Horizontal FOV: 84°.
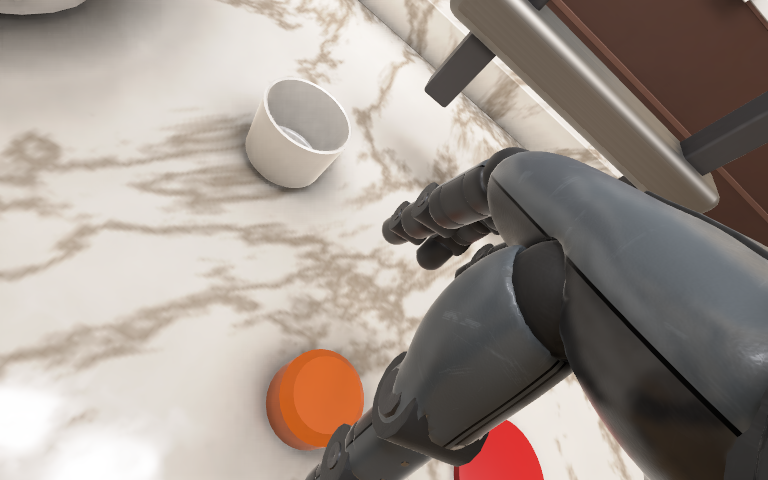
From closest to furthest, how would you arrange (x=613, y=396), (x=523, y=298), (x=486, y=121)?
(x=613, y=396), (x=523, y=298), (x=486, y=121)

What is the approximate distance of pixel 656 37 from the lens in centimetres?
64.3

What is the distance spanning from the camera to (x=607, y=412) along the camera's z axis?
6.5 cm

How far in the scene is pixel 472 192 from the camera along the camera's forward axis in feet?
0.468

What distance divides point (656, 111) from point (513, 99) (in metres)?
0.327

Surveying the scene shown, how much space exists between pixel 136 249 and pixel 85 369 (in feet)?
0.236

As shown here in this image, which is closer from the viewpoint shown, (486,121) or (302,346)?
(302,346)

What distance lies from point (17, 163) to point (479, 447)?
0.932ft

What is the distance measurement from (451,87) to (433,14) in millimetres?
242

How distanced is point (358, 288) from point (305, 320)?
54mm

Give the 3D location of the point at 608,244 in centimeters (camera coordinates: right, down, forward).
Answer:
(3.8, 0.1, 7.3)

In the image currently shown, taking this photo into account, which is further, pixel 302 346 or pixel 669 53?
pixel 669 53

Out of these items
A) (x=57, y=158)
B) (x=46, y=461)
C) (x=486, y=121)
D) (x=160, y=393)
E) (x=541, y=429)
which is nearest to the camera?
(x=46, y=461)

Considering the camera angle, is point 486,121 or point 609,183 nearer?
point 609,183

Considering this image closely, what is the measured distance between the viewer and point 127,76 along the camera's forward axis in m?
0.305

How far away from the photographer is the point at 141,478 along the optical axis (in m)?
0.208

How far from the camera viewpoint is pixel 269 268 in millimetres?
298

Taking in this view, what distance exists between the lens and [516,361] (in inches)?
3.29

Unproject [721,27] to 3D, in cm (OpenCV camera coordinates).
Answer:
(48.6, -30.6, 61.1)

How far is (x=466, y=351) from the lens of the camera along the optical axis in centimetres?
8.8

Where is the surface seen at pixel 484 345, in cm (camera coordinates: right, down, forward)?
(2.0, 2.1, 8.6)

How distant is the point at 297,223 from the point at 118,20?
205 millimetres

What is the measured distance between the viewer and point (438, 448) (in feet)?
0.337
